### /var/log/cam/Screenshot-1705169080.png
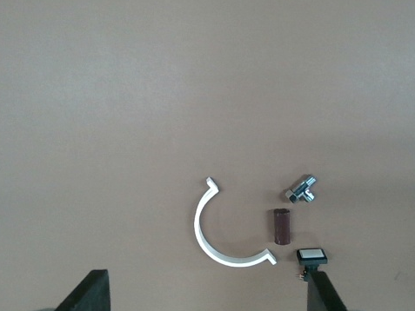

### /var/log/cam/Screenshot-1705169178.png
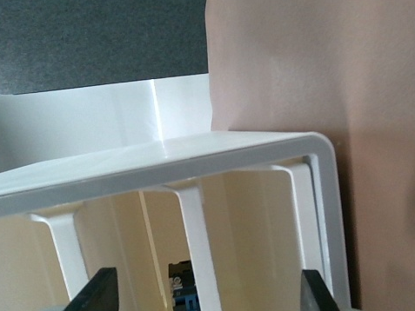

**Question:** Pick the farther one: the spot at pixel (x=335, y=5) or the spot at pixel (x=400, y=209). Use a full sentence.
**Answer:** Of the spot at pixel (x=335, y=5) and the spot at pixel (x=400, y=209), the one farther from the camera is the spot at pixel (x=335, y=5).

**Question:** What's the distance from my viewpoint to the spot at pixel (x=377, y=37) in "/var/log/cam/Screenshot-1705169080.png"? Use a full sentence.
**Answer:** The spot at pixel (x=377, y=37) in "/var/log/cam/Screenshot-1705169080.png" lies at roughly 56cm from the camera.

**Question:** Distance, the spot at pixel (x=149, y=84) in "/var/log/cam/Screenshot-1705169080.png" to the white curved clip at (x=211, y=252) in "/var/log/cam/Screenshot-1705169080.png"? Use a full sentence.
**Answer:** The vector from the spot at pixel (x=149, y=84) in "/var/log/cam/Screenshot-1705169080.png" to the white curved clip at (x=211, y=252) in "/var/log/cam/Screenshot-1705169080.png" has a length of 32cm.

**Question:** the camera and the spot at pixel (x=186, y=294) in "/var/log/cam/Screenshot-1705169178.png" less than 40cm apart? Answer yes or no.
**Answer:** yes

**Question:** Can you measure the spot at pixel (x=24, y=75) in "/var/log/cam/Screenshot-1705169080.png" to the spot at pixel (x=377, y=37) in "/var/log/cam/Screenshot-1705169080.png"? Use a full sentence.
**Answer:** The 3D distance between the spot at pixel (x=24, y=75) in "/var/log/cam/Screenshot-1705169080.png" and the spot at pixel (x=377, y=37) in "/var/log/cam/Screenshot-1705169080.png" comes to 61cm.

